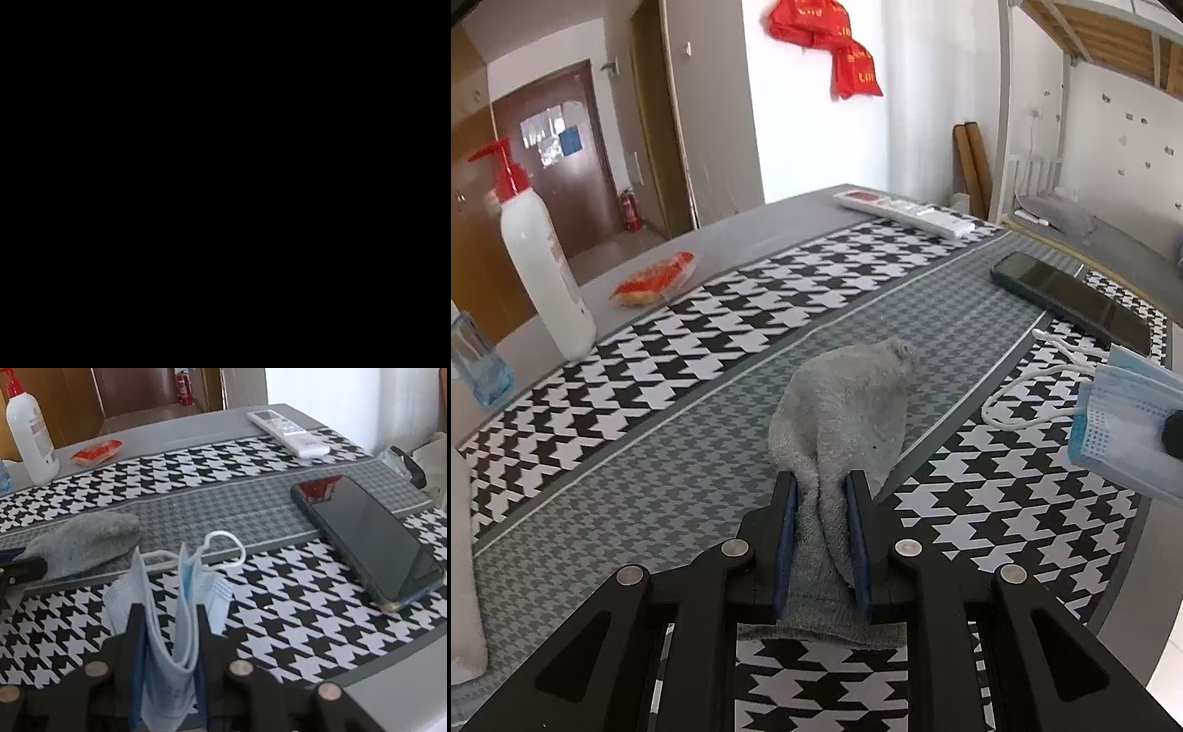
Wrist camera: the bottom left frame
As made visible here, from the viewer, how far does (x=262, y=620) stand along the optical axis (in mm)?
188

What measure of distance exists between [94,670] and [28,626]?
0.167 meters

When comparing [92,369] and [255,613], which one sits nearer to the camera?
[255,613]

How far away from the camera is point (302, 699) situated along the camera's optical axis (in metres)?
0.070

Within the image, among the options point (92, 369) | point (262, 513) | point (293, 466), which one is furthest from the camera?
point (92, 369)

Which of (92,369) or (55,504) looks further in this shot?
(92,369)

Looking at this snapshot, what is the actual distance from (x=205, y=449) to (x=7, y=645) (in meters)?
0.343

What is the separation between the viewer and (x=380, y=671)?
151mm

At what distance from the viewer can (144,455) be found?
40.3cm

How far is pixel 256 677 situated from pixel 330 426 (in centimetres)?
158.4

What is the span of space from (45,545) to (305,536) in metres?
0.213

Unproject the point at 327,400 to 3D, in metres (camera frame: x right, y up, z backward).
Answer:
(0.565, 0.736, -1.294)

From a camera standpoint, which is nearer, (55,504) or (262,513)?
(262,513)

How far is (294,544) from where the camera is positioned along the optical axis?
23.9 centimetres

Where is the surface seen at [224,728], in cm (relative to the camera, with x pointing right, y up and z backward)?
(0.2, -4.6, -6.6)

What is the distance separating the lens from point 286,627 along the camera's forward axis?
18.2cm

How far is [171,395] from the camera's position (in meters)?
3.385

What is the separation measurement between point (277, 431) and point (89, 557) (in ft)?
0.989

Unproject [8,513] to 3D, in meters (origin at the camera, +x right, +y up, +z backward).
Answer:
(-0.294, 0.049, -0.325)

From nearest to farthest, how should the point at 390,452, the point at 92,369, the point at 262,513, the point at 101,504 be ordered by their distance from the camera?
the point at 262,513 → the point at 101,504 → the point at 390,452 → the point at 92,369

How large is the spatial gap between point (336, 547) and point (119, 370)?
12.403 ft

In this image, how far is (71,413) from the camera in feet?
6.632

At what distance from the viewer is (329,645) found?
169 millimetres
